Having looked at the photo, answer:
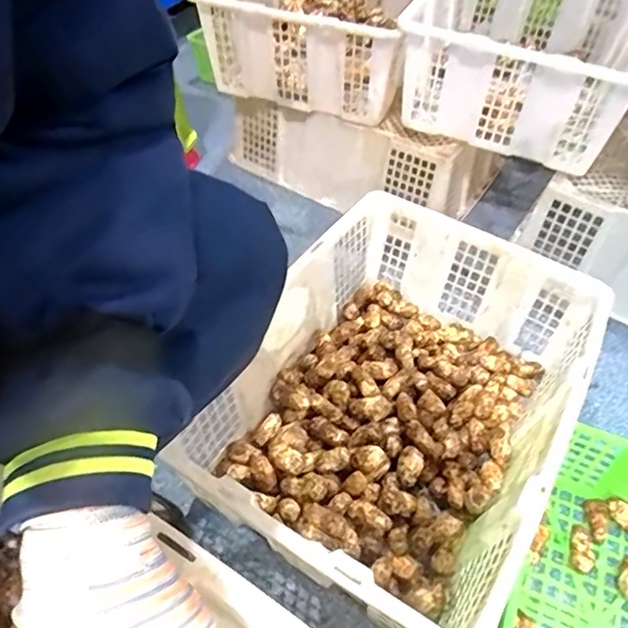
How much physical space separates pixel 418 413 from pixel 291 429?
159mm

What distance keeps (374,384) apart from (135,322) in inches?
18.74

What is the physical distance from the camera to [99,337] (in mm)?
251

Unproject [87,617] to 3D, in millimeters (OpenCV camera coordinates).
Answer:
(-84, 113, 212)

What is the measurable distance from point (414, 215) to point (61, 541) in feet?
2.044

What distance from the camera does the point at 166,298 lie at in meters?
0.276

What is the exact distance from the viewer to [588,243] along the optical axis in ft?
2.618

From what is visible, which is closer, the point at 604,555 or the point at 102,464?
the point at 102,464

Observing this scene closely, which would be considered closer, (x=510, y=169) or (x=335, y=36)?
(x=335, y=36)

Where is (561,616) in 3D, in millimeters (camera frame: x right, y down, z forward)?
(254, 311, 567)

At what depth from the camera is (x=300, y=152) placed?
0.990m

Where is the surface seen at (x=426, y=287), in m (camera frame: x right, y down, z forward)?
(0.167, -0.040, 0.809)

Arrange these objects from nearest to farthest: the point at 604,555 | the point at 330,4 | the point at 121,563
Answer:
the point at 121,563, the point at 604,555, the point at 330,4

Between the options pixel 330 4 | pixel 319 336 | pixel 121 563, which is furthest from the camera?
pixel 330 4

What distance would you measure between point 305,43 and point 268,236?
0.569 m

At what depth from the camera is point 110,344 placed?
0.834ft

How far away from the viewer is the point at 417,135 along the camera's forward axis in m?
0.863

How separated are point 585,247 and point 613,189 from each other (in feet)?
0.297

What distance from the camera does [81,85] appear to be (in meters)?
0.244

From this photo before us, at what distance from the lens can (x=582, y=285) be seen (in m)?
0.682

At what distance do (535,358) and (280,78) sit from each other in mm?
581

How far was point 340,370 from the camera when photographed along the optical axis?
713 millimetres
